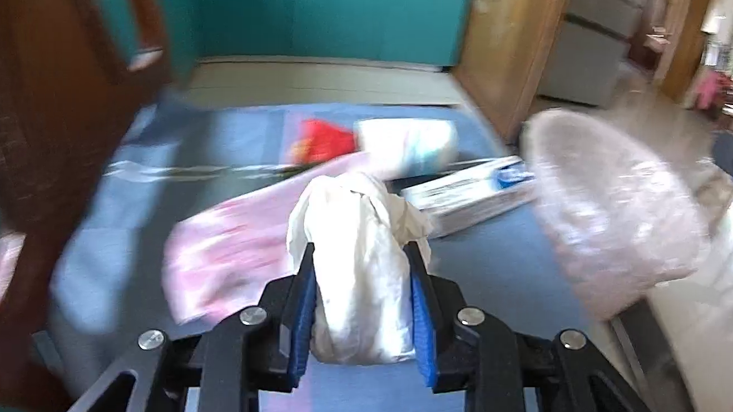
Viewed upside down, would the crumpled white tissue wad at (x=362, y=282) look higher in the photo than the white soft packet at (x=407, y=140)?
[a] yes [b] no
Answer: [a] yes
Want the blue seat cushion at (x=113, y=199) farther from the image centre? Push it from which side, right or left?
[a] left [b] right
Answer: [b] right
